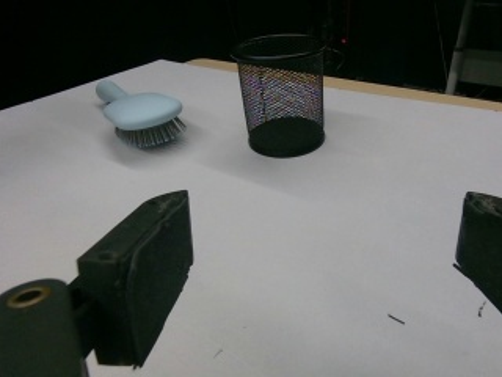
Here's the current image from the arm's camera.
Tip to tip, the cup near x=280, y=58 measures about 12 centimetres.
